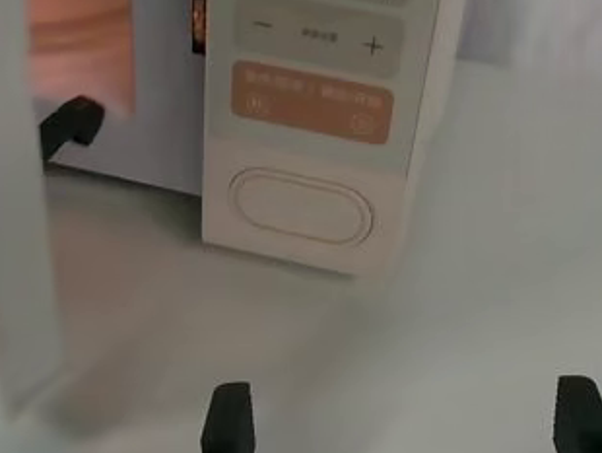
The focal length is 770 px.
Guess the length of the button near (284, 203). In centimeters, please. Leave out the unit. 5.7
